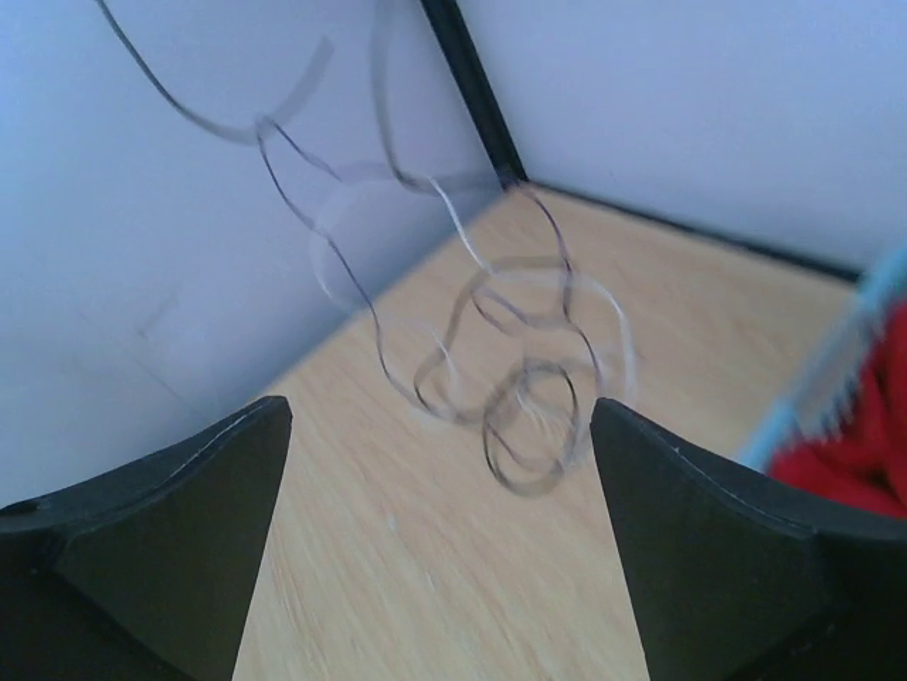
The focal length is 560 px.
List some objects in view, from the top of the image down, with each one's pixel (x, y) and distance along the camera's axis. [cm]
- light blue plastic bin: [812, 407]; 31.9 cm
- gray cable: [498, 410]; 50.2 cm
- red cloth: [866, 467]; 30.6 cm

